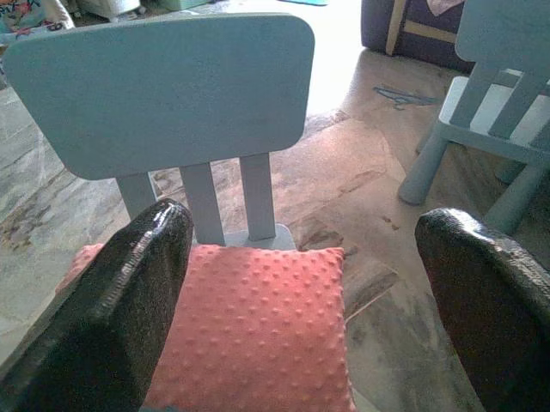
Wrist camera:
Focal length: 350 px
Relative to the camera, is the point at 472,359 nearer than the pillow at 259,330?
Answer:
Yes.
